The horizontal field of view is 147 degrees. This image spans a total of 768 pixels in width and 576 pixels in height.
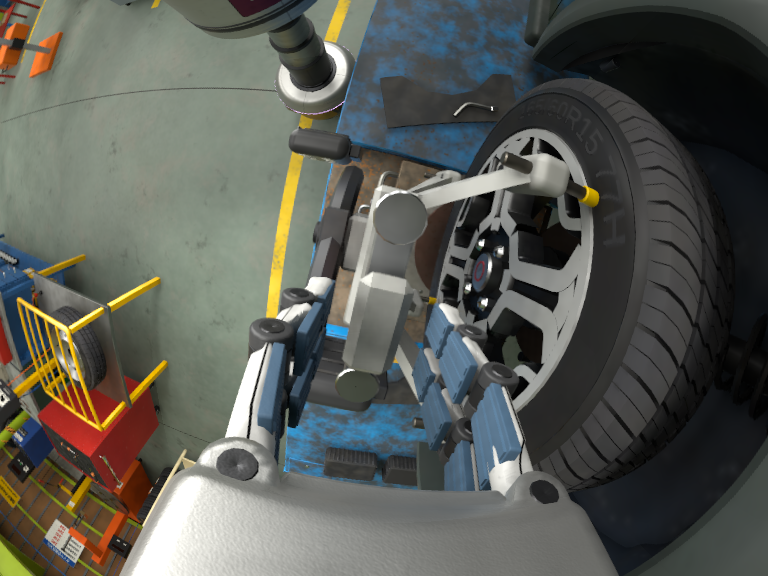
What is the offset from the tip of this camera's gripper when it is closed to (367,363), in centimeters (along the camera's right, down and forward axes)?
(-0.6, 1.3, 2.2)

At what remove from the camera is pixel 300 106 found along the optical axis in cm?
104.7

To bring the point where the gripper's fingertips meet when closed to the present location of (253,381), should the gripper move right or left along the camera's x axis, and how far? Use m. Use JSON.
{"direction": "left", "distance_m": 0.029}

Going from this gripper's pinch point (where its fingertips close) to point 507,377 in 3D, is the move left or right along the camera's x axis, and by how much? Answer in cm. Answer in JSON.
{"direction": "right", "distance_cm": 4.7}

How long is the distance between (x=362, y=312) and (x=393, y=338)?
2.3cm

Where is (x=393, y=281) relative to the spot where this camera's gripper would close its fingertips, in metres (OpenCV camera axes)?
(0.009, -0.033, 0.010)

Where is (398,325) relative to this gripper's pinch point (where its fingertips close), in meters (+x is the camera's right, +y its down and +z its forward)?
(0.012, -0.009, 0.016)

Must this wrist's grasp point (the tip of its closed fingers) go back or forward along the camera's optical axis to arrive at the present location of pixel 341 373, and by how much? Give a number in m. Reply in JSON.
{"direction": "forward", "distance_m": 0.056}

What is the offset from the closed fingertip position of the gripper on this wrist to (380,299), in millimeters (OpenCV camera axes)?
(2, -24, 9)

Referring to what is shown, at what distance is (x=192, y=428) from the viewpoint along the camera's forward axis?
2.110m

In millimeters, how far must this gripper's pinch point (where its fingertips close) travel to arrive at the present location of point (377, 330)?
16

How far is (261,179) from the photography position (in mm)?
1489

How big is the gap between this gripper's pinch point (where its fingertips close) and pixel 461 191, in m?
0.164

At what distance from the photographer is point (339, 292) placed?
78.7 centimetres

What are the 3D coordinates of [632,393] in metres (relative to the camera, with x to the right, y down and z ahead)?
(0.158, 0.067, 0.136)

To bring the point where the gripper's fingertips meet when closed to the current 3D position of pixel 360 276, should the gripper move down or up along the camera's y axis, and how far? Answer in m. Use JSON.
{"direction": "up", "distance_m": 0.042}

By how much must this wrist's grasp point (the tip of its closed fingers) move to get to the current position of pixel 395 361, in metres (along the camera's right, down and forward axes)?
(0.035, 0.172, 0.658)

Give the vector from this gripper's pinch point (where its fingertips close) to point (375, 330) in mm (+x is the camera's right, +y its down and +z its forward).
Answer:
(-1, -7, 15)

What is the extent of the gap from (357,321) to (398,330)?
0.076 ft

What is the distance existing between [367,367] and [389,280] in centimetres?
5.3
